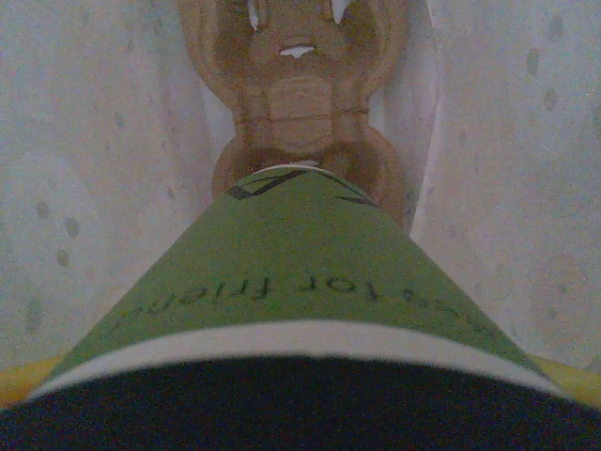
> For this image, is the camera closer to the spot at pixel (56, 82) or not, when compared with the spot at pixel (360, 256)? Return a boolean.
False
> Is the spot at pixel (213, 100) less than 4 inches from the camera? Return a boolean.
False
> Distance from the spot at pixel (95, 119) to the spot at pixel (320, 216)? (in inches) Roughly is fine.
Best guess: 7 inches.
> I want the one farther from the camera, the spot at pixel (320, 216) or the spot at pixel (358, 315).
I think the spot at pixel (320, 216).
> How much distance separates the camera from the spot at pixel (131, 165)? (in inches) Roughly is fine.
Roughly 9 inches.
